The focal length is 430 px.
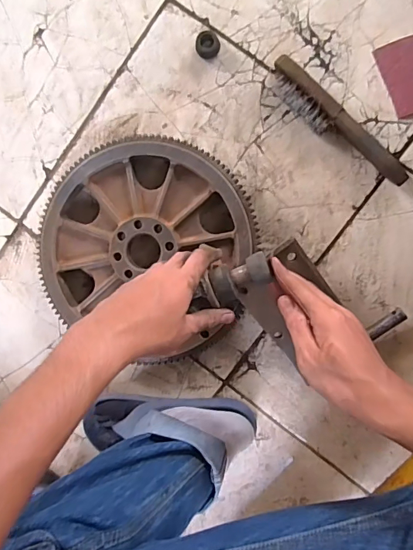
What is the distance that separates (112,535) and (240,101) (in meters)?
0.548

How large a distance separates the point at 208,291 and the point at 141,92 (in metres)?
0.385

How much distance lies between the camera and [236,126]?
0.626 metres

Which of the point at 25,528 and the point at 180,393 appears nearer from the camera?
the point at 25,528

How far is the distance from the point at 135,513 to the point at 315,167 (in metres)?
0.483

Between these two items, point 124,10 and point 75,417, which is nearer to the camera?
point 75,417

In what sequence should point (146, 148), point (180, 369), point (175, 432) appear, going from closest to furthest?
point (175, 432) → point (146, 148) → point (180, 369)

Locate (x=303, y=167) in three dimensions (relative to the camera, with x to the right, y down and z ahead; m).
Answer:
(0.137, -0.153, 0.615)

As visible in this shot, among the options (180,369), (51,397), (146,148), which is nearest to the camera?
(51,397)

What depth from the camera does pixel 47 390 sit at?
28.2 cm

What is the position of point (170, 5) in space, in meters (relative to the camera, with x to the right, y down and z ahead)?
(-0.052, -0.389, 0.624)

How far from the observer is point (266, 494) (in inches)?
25.32

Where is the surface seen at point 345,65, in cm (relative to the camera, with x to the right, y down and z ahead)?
(19.3, -29.0, 60.0)

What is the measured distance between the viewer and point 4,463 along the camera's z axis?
0.811ft

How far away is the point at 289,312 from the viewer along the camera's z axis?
38.4 cm

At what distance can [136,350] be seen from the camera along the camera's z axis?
331 millimetres

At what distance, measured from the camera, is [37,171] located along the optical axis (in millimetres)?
667

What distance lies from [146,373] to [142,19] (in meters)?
0.524

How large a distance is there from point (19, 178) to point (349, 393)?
0.574m

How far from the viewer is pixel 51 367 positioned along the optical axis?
29.7 cm

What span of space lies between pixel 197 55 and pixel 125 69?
0.109 meters

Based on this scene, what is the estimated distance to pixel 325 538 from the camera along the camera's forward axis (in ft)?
1.134
